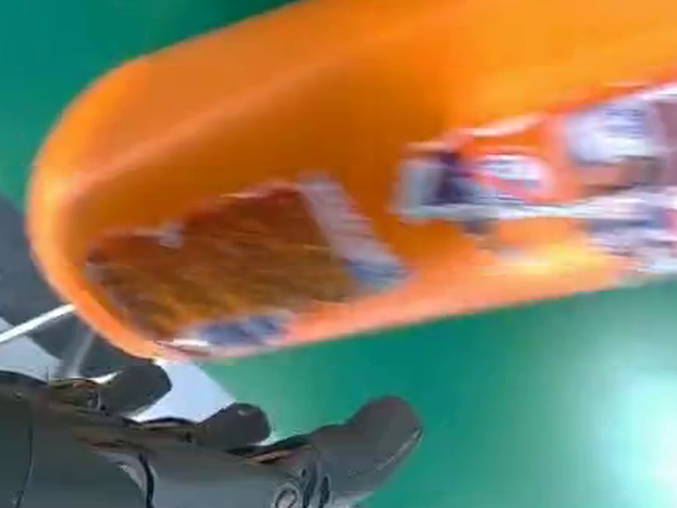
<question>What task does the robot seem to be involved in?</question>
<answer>Handling packaged items in a container</answer>
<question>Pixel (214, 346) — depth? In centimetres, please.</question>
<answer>Around 18.8 centimetres.</answer>
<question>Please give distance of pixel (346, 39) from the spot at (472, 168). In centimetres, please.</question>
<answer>Around 3.6 centimetres.</answer>
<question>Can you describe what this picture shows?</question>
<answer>A blurry view shows dark robotic fingers near an orange container holding some shiny packaged items, above a green surface.</answer>
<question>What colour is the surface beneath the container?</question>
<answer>The surface is green.</answer>
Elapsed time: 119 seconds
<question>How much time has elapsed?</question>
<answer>119 seconds</answer>
